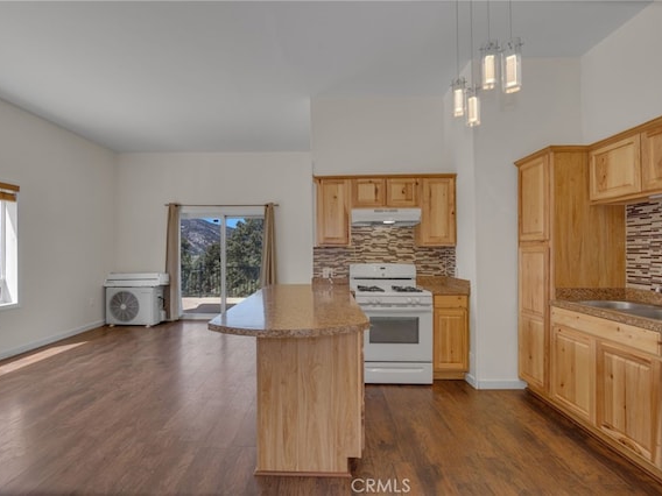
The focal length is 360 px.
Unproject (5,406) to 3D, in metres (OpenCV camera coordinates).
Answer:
(-2.68, 1.31, 2.85)

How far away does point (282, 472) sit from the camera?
203cm

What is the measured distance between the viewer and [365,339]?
3521 mm

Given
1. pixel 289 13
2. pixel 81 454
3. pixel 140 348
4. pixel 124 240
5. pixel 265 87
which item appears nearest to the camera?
pixel 81 454

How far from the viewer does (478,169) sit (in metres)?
3.50

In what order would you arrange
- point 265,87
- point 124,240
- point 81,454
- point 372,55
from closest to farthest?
point 81,454
point 372,55
point 265,87
point 124,240

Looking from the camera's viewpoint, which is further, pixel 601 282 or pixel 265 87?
pixel 265 87

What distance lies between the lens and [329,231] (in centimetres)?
408

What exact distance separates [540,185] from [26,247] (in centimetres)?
580

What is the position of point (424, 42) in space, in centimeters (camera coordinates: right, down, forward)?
(81, -179, 315)

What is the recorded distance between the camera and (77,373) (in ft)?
12.0

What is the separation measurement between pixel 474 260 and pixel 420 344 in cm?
97

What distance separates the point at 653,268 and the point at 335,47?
3.04 meters

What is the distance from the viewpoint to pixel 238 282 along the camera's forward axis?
21.3 ft

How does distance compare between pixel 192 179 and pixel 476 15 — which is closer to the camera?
pixel 476 15

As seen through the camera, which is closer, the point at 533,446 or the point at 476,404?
the point at 533,446

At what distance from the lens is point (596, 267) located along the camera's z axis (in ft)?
9.58

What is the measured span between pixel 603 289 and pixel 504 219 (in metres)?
0.97

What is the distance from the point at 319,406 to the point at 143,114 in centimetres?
436

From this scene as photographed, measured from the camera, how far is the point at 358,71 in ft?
11.9

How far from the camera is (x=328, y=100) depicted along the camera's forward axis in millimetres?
4279

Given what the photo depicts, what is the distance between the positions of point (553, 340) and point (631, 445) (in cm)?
85

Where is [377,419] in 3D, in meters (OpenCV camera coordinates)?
(0.35, 1.32, 2.76)
